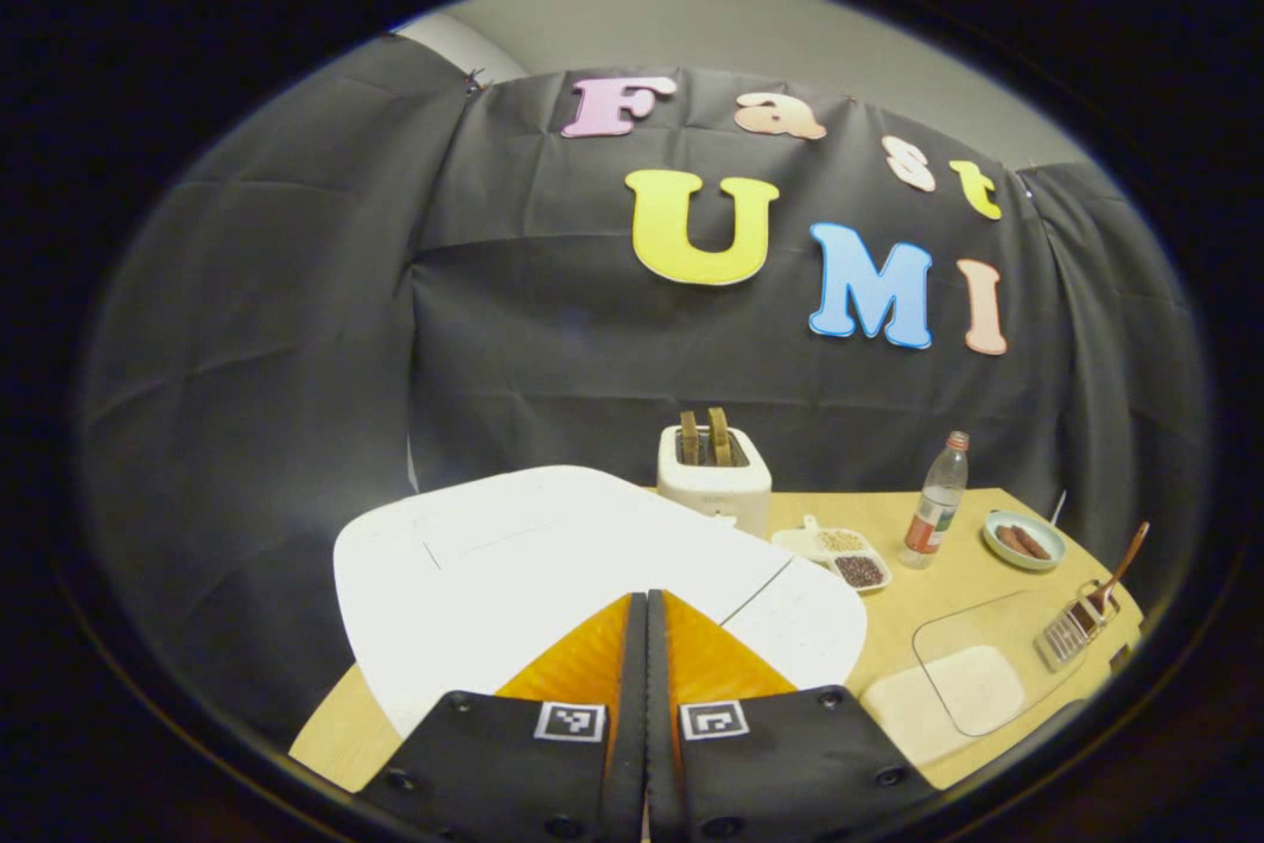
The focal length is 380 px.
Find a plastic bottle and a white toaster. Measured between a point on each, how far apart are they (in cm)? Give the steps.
Plastic bottle: at (937, 498), depth: about 41.2 cm
White toaster: at (715, 473), depth: about 43.5 cm
Gap across the image: about 33.8 cm
Depth gap = 43.5 - 41.2 = 2.3 cm
Straight-line distance = sqrt(gap across the image^2 + depth gap^2) = sqrt(33.8^2 + 2.3^2) = 33.9 cm
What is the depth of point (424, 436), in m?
0.819
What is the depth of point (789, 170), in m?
0.630
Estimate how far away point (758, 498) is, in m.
0.411
